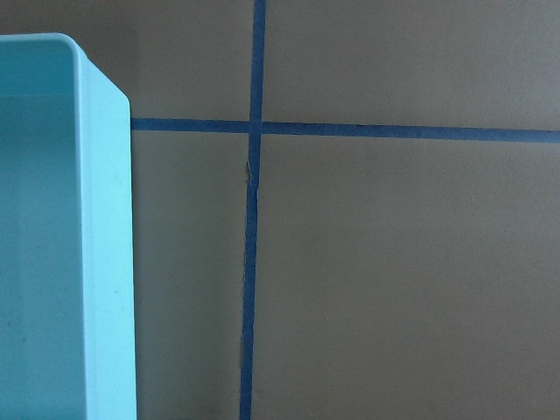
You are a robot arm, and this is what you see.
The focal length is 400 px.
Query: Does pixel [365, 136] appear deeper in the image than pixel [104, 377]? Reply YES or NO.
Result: YES
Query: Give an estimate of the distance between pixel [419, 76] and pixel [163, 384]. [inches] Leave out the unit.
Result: 13.5
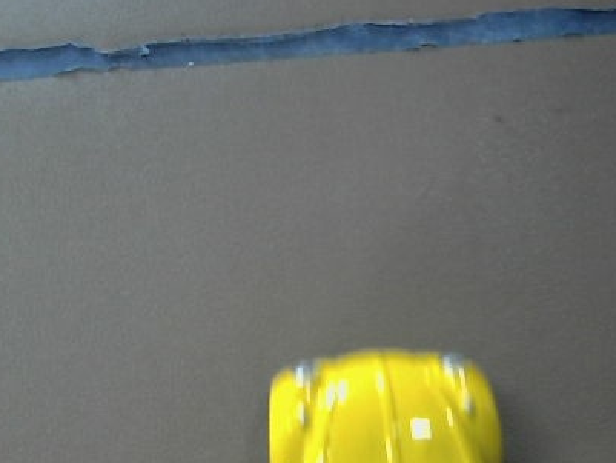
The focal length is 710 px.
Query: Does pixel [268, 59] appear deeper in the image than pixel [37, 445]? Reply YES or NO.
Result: YES
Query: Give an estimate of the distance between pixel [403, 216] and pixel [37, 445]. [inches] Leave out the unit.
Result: 4.0
